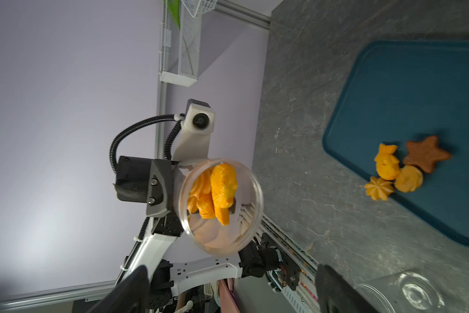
> If the gripper moved a little to the right in this view, would it get closer to the brown star?
Yes.
> Is the brown star farther from the right or left edge of the photo?
Left.
